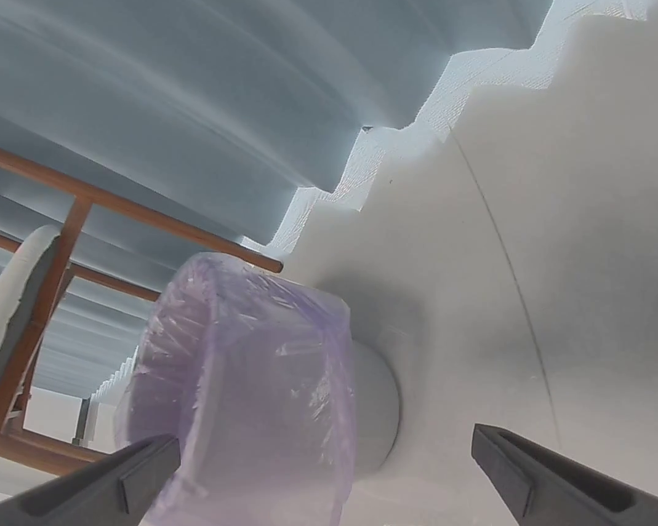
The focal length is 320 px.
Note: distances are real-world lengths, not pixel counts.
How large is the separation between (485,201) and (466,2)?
0.880 feet

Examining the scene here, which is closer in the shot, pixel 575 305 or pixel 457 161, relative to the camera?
pixel 575 305

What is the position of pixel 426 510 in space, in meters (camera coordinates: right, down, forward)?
(0.100, 0.248, 0.258)

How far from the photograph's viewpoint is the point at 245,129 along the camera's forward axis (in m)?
0.446

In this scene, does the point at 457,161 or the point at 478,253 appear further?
the point at 457,161

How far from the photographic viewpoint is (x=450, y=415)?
0.289 metres

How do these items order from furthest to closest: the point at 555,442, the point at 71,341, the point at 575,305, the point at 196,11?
the point at 71,341, the point at 196,11, the point at 575,305, the point at 555,442

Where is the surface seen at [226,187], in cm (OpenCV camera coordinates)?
(-19.9, -14.9, 59.9)

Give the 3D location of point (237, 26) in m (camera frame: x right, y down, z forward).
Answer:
(-0.131, -0.347, 0.396)

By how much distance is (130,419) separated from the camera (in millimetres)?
285

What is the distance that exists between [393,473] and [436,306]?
7.71 inches

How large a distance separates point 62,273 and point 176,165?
27.4 centimetres

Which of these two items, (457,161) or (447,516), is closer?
(447,516)

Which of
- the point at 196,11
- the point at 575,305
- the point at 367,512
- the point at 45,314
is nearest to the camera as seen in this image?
the point at 575,305

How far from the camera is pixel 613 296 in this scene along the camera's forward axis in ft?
0.713

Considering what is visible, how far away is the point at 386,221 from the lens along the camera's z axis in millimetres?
470

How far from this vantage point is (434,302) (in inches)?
14.13

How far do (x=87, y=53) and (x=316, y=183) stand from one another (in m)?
0.407

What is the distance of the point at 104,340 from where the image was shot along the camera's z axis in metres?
1.224

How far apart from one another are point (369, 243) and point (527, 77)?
13.25 inches

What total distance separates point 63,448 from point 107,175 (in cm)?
44.6

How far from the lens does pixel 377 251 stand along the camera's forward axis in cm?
46.3

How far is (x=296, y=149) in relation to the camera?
1.626ft
